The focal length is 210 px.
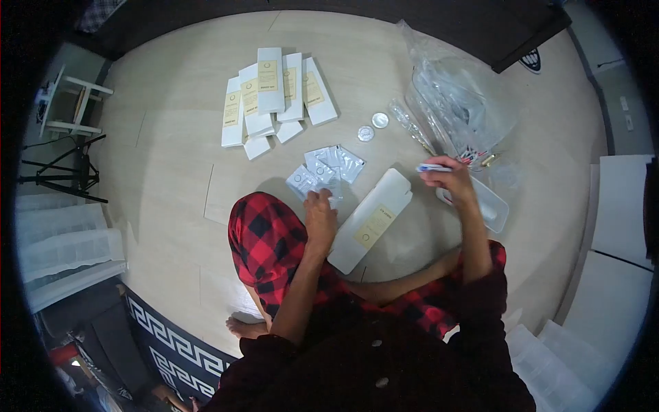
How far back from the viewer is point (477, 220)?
0.965ft

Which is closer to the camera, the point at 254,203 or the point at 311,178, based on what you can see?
the point at 254,203

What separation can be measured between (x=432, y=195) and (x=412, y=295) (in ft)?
0.807

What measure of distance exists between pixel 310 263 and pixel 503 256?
1.483 ft

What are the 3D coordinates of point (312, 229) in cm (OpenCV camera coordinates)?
(-5.0, 3.6, 40.3)

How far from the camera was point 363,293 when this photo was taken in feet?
1.419

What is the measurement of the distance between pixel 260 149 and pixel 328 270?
1.061 feet

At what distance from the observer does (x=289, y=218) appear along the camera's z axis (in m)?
0.445

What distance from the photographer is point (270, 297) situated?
0.376 m

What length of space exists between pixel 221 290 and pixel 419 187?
0.614 metres

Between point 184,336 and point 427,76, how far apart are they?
1.115m

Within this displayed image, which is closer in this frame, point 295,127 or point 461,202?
point 461,202

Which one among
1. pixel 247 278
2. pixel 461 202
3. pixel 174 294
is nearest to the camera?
pixel 461 202

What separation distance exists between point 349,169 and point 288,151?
152mm

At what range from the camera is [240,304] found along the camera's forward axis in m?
0.521

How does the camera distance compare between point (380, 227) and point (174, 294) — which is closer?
point (380, 227)

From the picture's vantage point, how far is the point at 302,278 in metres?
0.358

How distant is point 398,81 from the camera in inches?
17.82

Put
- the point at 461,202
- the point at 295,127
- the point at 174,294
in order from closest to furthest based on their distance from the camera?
the point at 461,202 < the point at 295,127 < the point at 174,294

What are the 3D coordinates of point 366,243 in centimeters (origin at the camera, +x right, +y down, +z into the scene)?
(6.2, 7.2, 46.5)

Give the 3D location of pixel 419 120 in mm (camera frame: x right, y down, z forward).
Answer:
(197, -221, 455)

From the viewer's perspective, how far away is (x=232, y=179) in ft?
1.604

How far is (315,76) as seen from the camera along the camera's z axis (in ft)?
1.449
